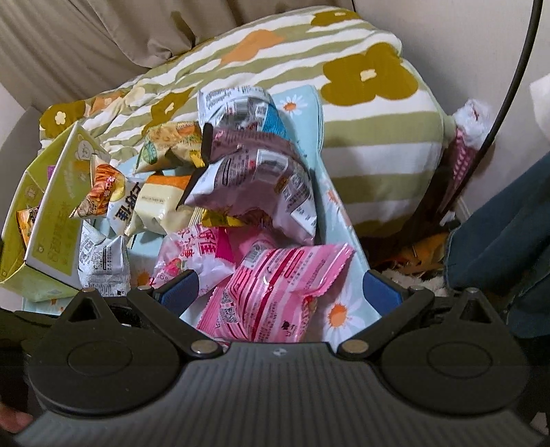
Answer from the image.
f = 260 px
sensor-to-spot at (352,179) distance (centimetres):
56.8
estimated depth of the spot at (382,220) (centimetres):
62.3
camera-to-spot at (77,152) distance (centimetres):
35.1
